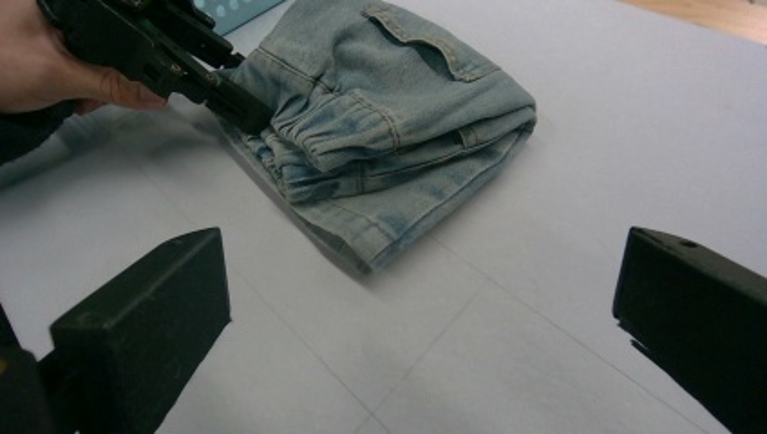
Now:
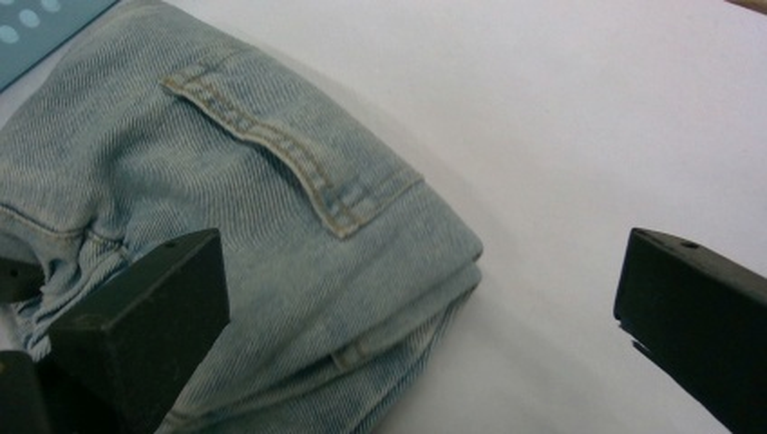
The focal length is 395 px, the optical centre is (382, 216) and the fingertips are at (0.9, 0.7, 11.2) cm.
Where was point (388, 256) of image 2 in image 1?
[492, 90]
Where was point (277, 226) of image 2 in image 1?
[424, 84]
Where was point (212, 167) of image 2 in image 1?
[388, 54]
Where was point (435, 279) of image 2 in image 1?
[516, 103]
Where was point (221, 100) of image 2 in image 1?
[392, 23]
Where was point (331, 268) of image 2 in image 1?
[463, 93]
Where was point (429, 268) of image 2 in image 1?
[513, 97]
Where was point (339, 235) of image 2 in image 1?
[466, 80]
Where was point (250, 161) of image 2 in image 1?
[409, 53]
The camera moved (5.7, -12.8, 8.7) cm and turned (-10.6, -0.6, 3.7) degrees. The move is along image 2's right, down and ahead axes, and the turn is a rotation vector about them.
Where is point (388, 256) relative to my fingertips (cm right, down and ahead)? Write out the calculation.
Match in image 1: (492, 90)
Lens distortion: small
Without the rotation = (492, 90) rotated by (10.6, 0.6, -3.7) degrees = (494, -5)
Disparity in y = -5 − 256 = -261 px
Pixels from centre = -5 − 216 = -221 px
Depth = (focal length × move down − pixels from centre × move ahead) ÷ disparity = (395 × (-12.8) − (-221) × 8.7) ÷ (-261) = (-5056 − (-1922.7)) ÷ (-261) = -3133.3 ÷ (-261) = 12.0 cm
Right of the camera = (x − centre x) × depth ÷ focal length = (388 − 382) × 12.0 ÷ 395 = 0.2 cm
Down from the camera = (y − centre y) × depth ÷ focal length = (256 − 216) × 12.0 ÷ 395 = 1.2 cm
From the fingertips = (right, down, depth) − fingertips = (0.2, 1.2, 12.0) − (0.9, 0.7, 11.2) = (-0.7, 0.5, 0.8) cm
Would the fingertips close on that exact spot? maybe
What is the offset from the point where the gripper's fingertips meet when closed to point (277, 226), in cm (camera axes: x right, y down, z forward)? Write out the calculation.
Match in image 1: (424, 84)
Lens distortion: small
Without the rotation = (424, 84) rotated by (10.6, 0.6, -3.7) degrees = (420, -7)
Disparity in y = -7 − 226 = -233 px
Pixels from centre = -7 − 216 = -223 px
Depth = (focal length × move down − pixels from centre × move ahead) ÷ disparity = (395 × (-12.8) − (-223) × 8.7) ÷ (-233) = (-5056 − (-1940.1)) ÷ (-233) = -3115.9 ÷ (-233) = 13.4 cm
Right of the camera = (x − centre x) × depth ÷ focal length = (277 − 382) × 13.4 ÷ 395 = -3.6 cm
Down from the camera = (y − centre y) × depth ÷ focal length = (226 − 216) × 13.4 ÷ 395 = 0.3 cm
From the fingertips = (right, down, depth) − fingertips = (-3.6, 0.3, 13.4) − (0.9, 0.7, 11.2) = (-4.5, -0.4, 2.2) cm
Would the fingertips close on that exact spot? no
